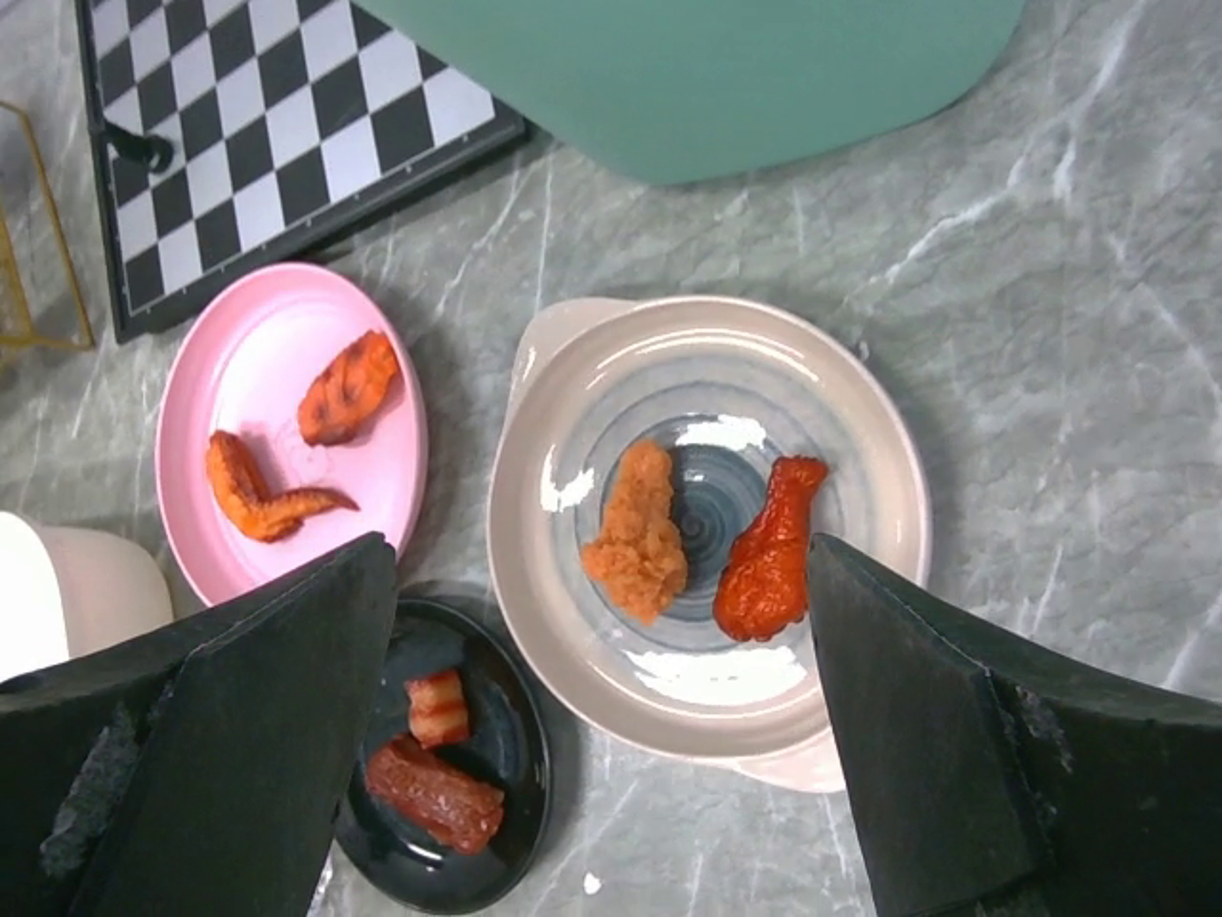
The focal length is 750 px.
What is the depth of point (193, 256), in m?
0.44
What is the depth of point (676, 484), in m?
0.32
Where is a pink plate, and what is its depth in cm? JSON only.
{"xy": [256, 348], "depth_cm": 43.2}
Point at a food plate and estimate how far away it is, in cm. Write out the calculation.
Position in the image: (736, 386)
Edges: (648, 748), (764, 306)
Size in pixels = sqrt((764 - 648)**2 + (748 - 306)**2) = 457 px
Physical size ~ 18.4 cm
Depth = focal length * physical size / size in pixels = 750 * 18.4 / 457 = 30.2 cm
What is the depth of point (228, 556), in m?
0.43
